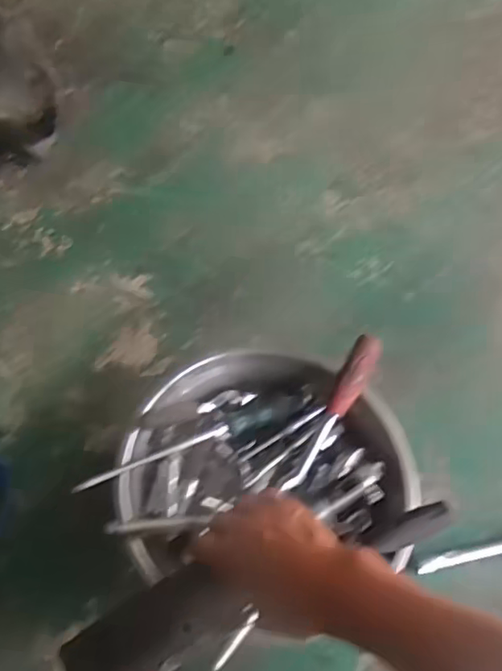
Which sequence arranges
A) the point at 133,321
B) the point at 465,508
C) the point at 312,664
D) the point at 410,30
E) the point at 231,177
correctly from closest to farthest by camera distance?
the point at 312,664
the point at 465,508
the point at 133,321
the point at 231,177
the point at 410,30

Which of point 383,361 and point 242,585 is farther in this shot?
point 383,361

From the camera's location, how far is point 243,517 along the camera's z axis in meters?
0.439

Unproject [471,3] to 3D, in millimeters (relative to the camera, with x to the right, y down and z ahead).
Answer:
(391, -596, 1060)

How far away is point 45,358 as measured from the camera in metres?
0.665

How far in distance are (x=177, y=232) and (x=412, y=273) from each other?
1.005 ft

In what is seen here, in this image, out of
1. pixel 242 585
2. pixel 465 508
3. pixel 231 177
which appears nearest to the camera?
pixel 242 585

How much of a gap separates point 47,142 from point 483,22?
2.549 ft

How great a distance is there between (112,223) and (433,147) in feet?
1.617

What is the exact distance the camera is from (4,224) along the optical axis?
2.447 ft

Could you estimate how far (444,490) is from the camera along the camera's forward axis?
0.632 metres

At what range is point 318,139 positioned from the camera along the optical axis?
89.2 centimetres

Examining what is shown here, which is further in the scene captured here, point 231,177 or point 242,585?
point 231,177

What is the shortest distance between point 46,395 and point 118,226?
0.256 meters

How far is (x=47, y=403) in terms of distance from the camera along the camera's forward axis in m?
0.639

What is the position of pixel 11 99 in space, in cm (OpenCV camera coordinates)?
(-37.3, -36.7, 85.5)

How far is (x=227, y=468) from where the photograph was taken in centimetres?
59.0

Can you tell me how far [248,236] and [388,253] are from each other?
0.599 ft

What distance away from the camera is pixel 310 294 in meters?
0.699

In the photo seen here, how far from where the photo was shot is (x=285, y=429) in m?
0.604

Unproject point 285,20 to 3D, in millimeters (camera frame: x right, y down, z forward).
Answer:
(58, -539, 982)

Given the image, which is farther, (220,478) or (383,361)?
(383,361)

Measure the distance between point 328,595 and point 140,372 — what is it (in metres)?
0.351
